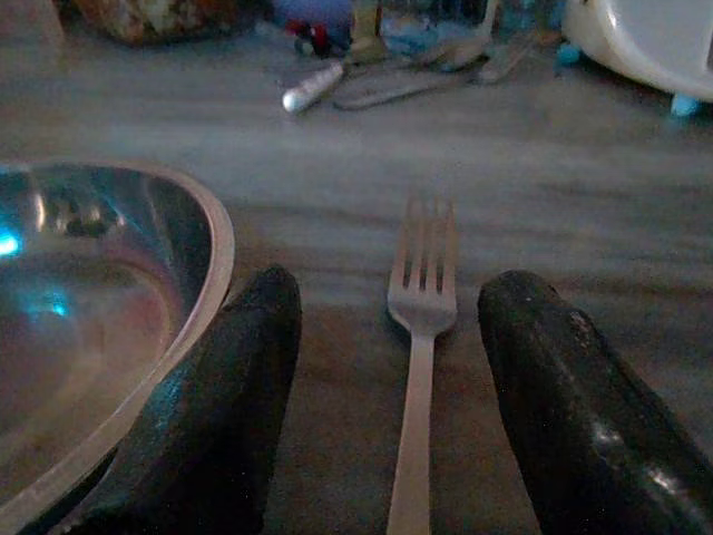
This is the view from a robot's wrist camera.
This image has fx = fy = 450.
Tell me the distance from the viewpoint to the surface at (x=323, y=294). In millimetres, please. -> 148
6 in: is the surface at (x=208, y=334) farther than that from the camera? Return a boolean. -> false
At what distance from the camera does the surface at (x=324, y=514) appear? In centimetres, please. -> 9.6
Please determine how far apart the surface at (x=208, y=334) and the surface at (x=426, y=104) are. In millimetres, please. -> 255
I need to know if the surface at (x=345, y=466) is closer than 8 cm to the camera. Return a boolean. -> false
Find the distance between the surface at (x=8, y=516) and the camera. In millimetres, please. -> 63
